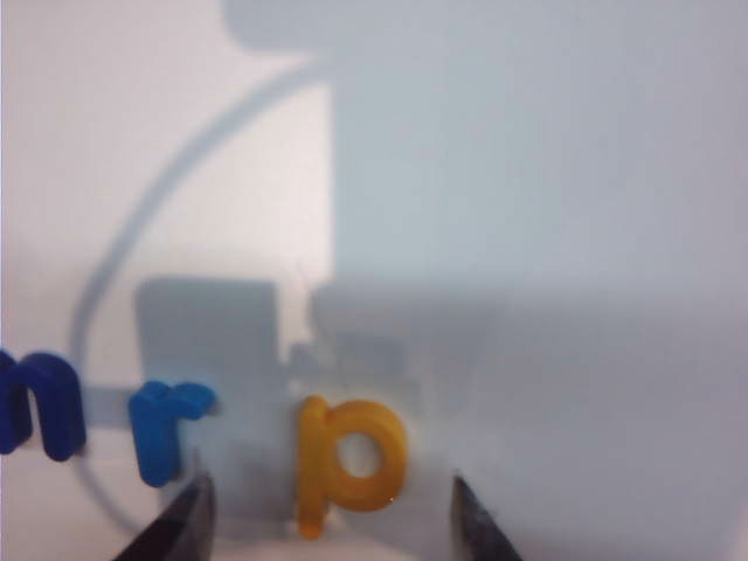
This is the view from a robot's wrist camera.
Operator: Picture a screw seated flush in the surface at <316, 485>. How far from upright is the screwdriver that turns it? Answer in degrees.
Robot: 3°
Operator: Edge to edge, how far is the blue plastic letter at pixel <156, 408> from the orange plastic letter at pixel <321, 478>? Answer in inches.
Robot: 0.7 inches
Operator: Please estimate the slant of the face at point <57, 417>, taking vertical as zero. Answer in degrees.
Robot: 80°
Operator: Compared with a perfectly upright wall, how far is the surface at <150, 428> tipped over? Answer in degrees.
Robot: 85°
